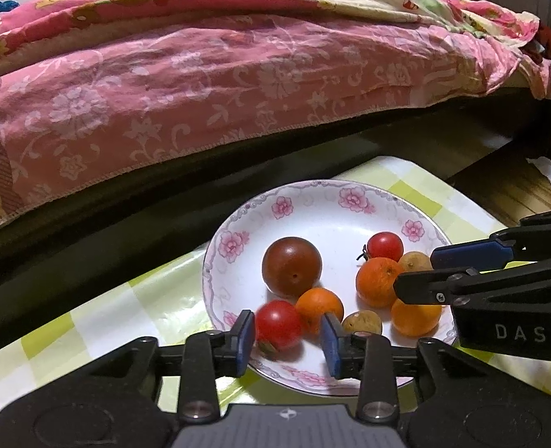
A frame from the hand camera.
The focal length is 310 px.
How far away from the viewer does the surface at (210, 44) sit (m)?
Roughly 0.208 m
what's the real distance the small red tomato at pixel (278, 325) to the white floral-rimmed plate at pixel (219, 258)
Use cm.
Roughly 7.3 cm
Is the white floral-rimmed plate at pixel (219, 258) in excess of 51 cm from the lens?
No
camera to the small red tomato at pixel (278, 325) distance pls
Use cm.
Roughly 15.8 cm
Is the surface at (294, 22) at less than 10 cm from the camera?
No
